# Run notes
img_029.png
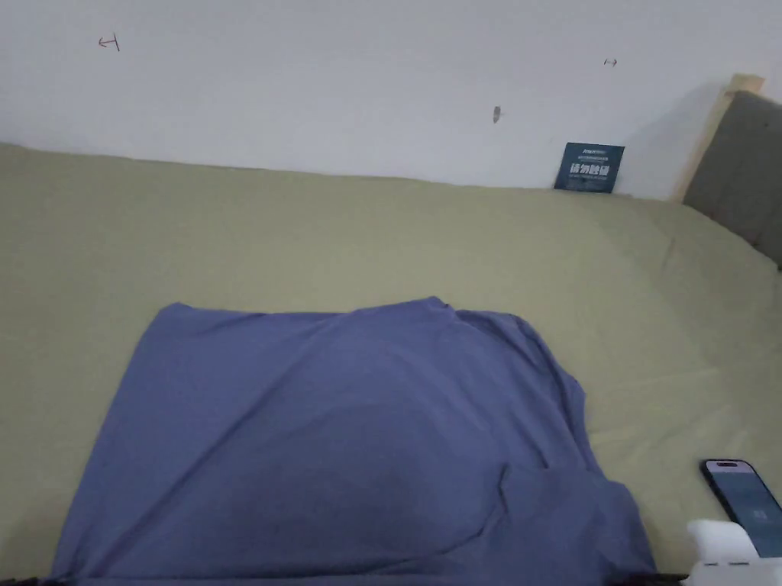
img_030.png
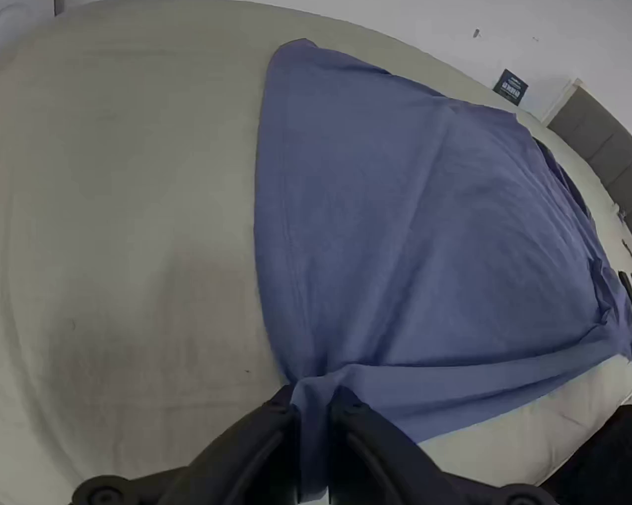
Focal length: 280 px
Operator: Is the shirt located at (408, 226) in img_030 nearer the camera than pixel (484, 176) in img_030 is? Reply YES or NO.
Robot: YES
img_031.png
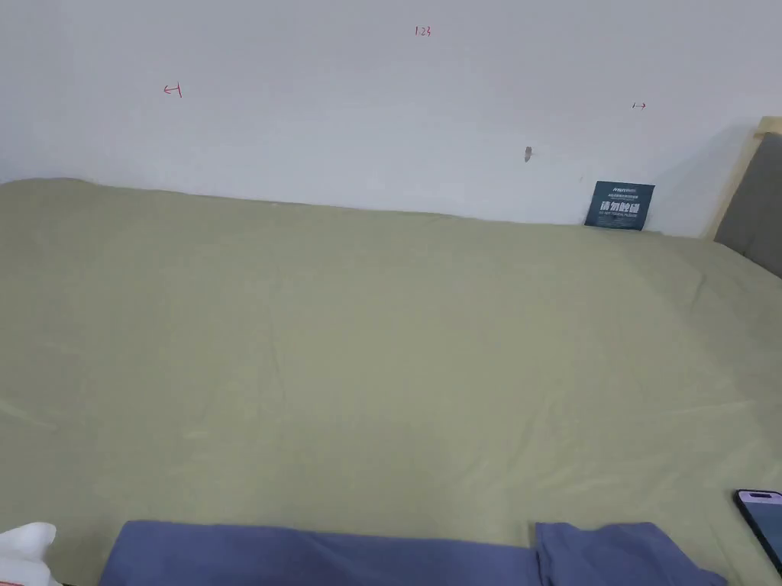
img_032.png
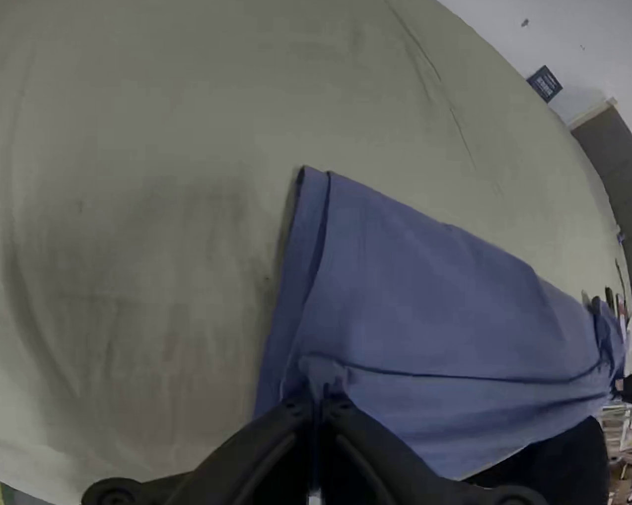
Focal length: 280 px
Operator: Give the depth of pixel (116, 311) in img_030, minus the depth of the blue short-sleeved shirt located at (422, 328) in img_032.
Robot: -0.037 m
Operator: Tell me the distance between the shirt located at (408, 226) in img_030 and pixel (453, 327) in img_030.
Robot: 0.078 m
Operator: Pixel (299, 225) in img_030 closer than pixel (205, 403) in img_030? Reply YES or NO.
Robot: NO
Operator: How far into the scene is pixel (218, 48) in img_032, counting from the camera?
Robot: 0.148 m
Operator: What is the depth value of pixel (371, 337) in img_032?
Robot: 0.135 m
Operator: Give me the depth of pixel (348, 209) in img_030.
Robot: 0.193 m
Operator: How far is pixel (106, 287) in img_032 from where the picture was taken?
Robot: 0.091 m
